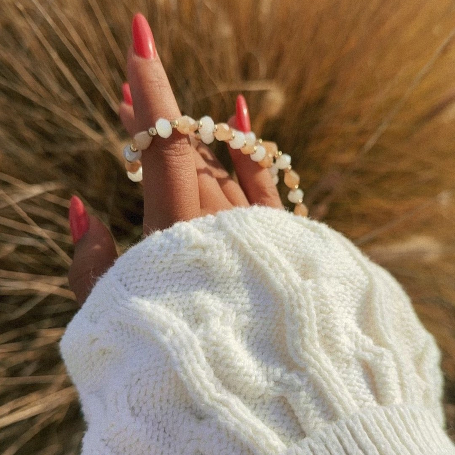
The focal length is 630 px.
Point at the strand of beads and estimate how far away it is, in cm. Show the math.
Location: (220, 134)
Edges: (138, 132), (299, 176)
Size in pixels = √((299 − 138)² + (176 − 132)²) = 167 px
True size ≈ 5.6 cm
Depth = focal length × true size / size in pixels = 630 × 5.6 / 167 = 21.1 cm
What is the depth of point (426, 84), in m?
0.229
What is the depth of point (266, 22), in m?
0.227
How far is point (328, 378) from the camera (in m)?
0.163
